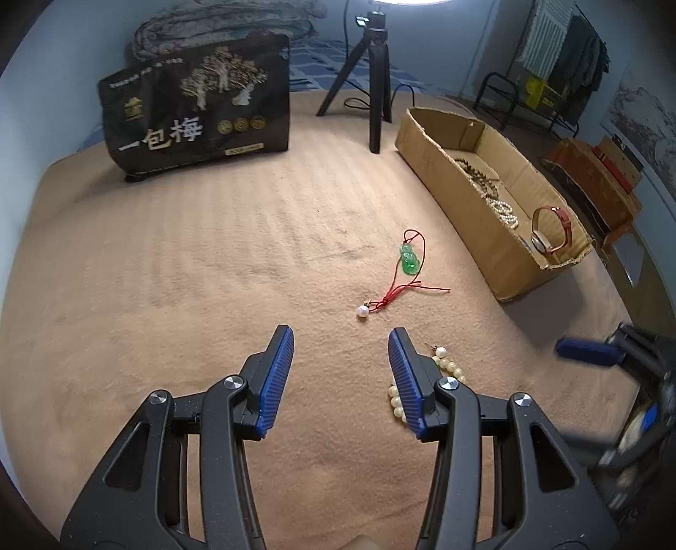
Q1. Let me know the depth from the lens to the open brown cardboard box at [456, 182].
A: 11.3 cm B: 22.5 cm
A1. B

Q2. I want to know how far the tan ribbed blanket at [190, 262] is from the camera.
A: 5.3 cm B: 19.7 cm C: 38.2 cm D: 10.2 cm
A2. B

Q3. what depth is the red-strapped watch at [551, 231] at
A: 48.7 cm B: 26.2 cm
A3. B

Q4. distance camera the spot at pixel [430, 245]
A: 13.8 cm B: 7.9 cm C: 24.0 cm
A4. C

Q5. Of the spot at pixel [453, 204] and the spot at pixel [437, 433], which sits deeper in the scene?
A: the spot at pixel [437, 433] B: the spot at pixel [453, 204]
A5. B

